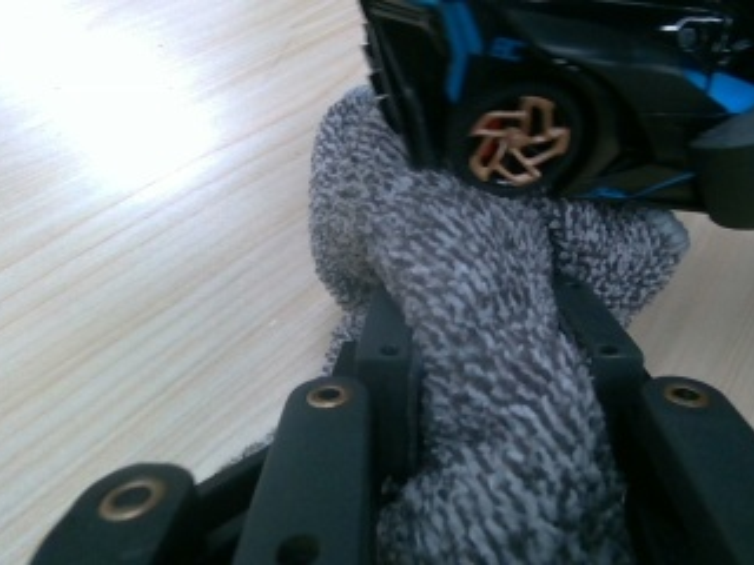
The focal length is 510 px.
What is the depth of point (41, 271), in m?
0.17
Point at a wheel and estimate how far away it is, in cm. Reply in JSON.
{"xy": [514, 137], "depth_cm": 8.3}
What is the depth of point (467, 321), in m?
0.07
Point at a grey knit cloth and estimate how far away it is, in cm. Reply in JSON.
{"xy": [510, 497], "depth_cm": 6.0}
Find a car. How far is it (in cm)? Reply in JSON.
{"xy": [552, 97], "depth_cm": 7.8}
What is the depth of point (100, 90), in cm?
23.0
